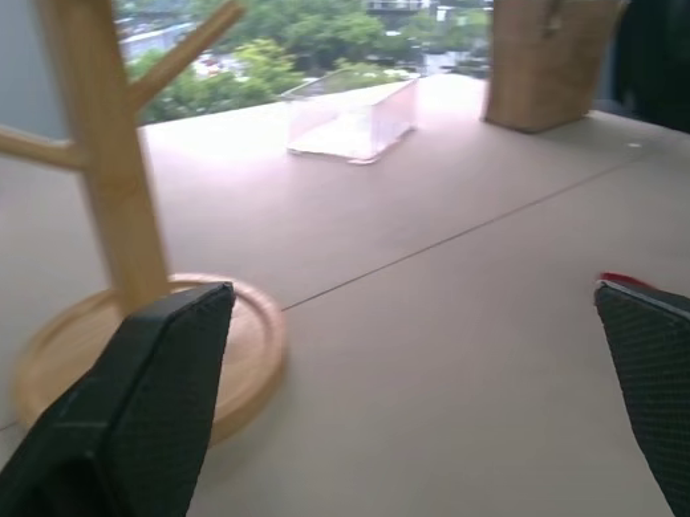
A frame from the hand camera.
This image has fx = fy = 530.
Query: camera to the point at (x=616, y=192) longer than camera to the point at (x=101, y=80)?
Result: yes
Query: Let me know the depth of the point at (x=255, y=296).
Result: 29.3 centimetres
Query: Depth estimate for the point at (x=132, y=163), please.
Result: 20.7 centimetres
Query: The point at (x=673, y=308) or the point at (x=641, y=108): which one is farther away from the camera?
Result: the point at (x=641, y=108)
